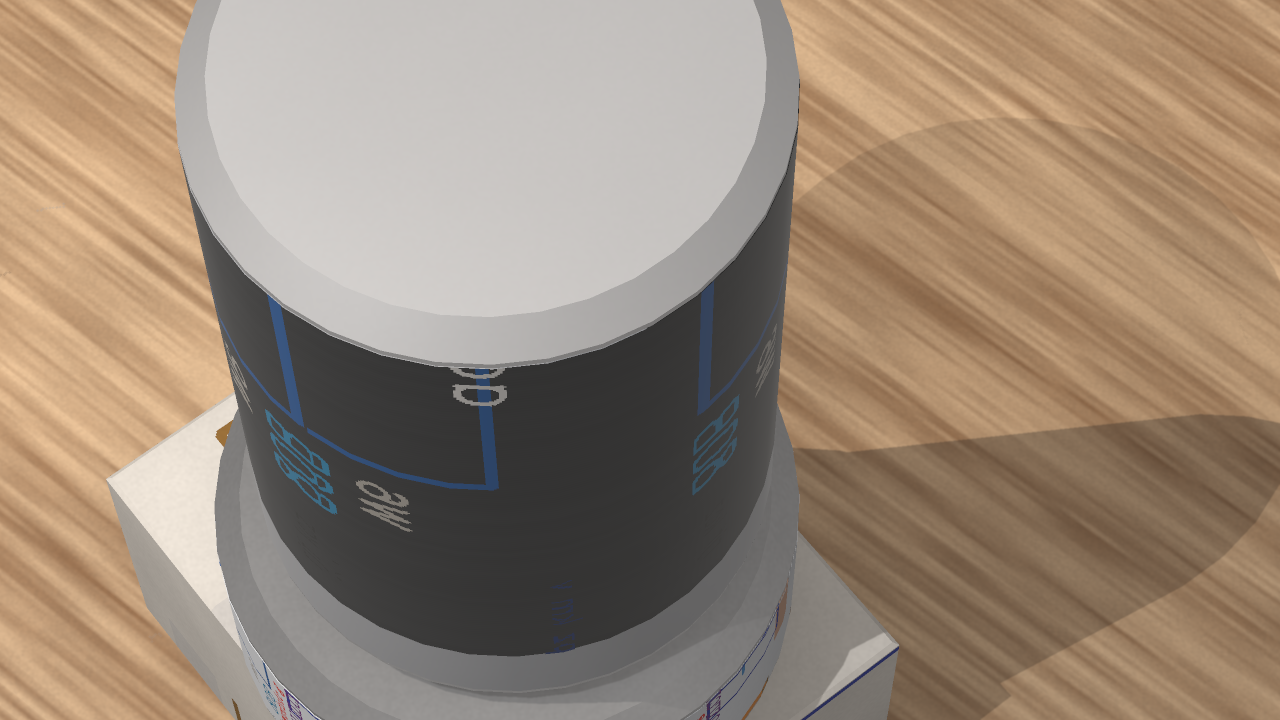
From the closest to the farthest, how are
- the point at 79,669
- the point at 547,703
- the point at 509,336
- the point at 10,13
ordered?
the point at 509,336, the point at 547,703, the point at 79,669, the point at 10,13

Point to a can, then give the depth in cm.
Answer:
(499, 310), 40.6 cm

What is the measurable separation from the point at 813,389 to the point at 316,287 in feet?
0.737

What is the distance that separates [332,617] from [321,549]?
2.5 centimetres

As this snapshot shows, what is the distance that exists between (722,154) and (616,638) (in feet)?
0.318

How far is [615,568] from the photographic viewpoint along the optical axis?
467 millimetres

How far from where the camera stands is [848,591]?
54.8 cm

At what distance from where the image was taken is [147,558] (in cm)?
57.0

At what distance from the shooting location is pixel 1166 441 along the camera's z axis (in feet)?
2.029

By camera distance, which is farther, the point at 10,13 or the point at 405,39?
the point at 10,13

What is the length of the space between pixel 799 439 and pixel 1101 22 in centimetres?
10.2

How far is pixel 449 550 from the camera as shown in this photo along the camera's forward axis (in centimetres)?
45.6

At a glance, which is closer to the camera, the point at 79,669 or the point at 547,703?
the point at 547,703

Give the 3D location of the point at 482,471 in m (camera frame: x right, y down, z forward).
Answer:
(-0.019, 0.013, 0.433)

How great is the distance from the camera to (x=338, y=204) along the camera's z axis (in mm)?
412

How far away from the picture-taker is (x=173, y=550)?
55.1 cm

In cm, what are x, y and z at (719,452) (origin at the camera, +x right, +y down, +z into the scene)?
(1.0, 1.2, 45.9)

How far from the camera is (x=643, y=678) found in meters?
0.504
